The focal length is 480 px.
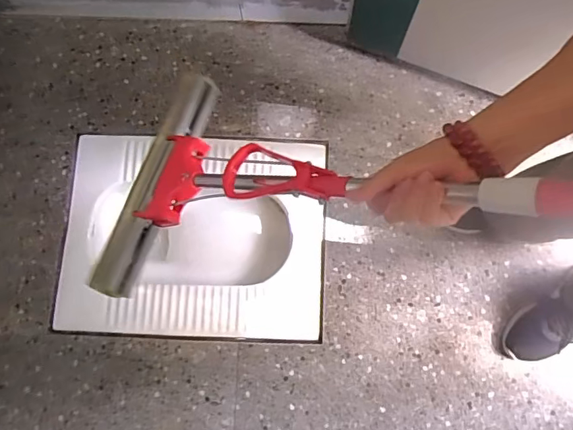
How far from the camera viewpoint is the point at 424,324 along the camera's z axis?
995 mm

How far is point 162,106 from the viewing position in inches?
44.13

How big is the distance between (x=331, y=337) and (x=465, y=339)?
274mm

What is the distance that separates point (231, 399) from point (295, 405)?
13.0 cm

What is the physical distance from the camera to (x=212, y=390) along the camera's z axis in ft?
3.194

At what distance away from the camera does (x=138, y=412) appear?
3.190 feet

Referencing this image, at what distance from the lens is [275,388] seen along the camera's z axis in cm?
97.3

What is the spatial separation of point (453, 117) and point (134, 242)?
2.510 ft

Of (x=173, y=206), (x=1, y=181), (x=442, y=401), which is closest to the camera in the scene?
(x=173, y=206)

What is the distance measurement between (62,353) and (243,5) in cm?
85.8

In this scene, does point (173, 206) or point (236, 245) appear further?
point (236, 245)

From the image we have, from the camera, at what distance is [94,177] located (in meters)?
1.094

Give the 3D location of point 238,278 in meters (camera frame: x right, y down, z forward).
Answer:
(-0.114, 0.150, 1.129)

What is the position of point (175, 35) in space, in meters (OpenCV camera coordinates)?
(-0.269, -0.433, 1.153)

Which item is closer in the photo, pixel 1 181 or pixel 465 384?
pixel 465 384

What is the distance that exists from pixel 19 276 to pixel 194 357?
422mm

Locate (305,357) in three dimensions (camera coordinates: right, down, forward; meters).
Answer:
(0.039, 0.292, 0.983)

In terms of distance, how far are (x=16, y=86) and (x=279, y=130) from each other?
65.0 centimetres

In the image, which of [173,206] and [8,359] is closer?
[173,206]

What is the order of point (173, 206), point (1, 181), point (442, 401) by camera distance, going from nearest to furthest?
point (173, 206) → point (442, 401) → point (1, 181)

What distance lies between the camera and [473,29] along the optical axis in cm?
89.5

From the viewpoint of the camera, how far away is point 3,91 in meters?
1.157

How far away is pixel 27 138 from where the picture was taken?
1112 millimetres
